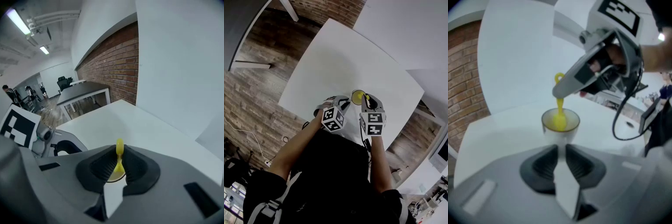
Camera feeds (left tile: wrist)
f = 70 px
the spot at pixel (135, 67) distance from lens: 0.51 m
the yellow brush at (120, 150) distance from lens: 0.10 m
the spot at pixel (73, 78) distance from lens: 3.92 m
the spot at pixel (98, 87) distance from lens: 1.04 m
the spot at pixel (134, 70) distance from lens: 0.53 m
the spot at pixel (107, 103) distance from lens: 1.24 m
